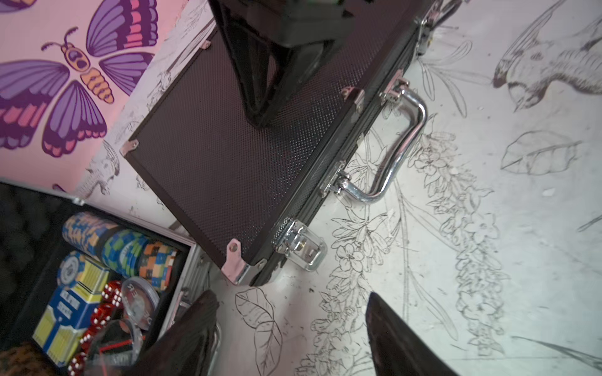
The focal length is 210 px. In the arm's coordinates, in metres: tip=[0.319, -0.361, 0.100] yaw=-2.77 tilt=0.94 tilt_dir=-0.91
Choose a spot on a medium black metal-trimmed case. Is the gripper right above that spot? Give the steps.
Medium black metal-trimmed case: pixel (212, 169)
Spot straight below the gripper: (331, 294)
Error right in the picture ≈ -0.081 m
Error up in the picture ≈ 0.090 m
Picture right, in the arm's axes = (cos(yaw), sin(yaw)) = (cos(-2.77), sin(-2.77)) = (-0.932, -0.363)
Picture up, in the arm's axes = (-sin(yaw), cos(yaw)) = (0.363, -0.932)
Move = error right · picture right + error up · picture up = -0.081 · (-0.932, -0.363) + 0.090 · (0.363, -0.932) = (0.108, -0.054) m
Target = tip + move = (0.319, -0.361) + (0.108, -0.054) = (0.427, -0.415) m
Distance to move = √(0.108² + (-0.054)²) = 0.121 m
Lined up (within 0.02 m)? 0.121 ≥ 0.02, so no
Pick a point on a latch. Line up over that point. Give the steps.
Latch: pixel (299, 248)
Spot straight below the gripper: (331, 294)
Error right in the picture ≈ -0.016 m
Error up in the picture ≈ 0.031 m
Picture right, in the arm's axes = (cos(yaw), sin(yaw)) = (cos(-2.77), sin(-2.77)) = (-0.932, -0.363)
Picture up, in the arm's axes = (-sin(yaw), cos(yaw)) = (0.363, -0.932)
Move = error right · picture right + error up · picture up = -0.016 · (-0.932, -0.363) + 0.031 · (0.363, -0.932) = (0.026, -0.023) m
Target = tip + move = (0.319, -0.361) + (0.026, -0.023) = (0.345, -0.384) m
Distance to move = √(0.026² + (-0.023)²) = 0.035 m
Already lined up (within 0.02 m)? 0.035 ≥ 0.02, so no
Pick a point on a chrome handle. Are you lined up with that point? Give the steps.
Chrome handle: pixel (400, 146)
Spot straight below the gripper: (331, 294)
Error right in the picture ≈ 0.072 m
Error up in the picture ≈ 0.111 m
Picture right, in the arm's axes = (cos(yaw), sin(yaw)) = (cos(-2.77), sin(-2.77)) = (-0.932, -0.363)
Picture up, in the arm's axes = (-sin(yaw), cos(yaw)) = (0.363, -0.932)
Move = error right · picture right + error up · picture up = 0.072 · (-0.932, -0.363) + 0.111 · (0.363, -0.932) = (-0.027, -0.130) m
Target = tip + move = (0.319, -0.361) + (-0.027, -0.130) = (0.292, -0.491) m
Distance to move = √((-0.027)² + (-0.130)²) = 0.133 m
Lined up (within 0.02 m)? 0.133 ≥ 0.02, so no
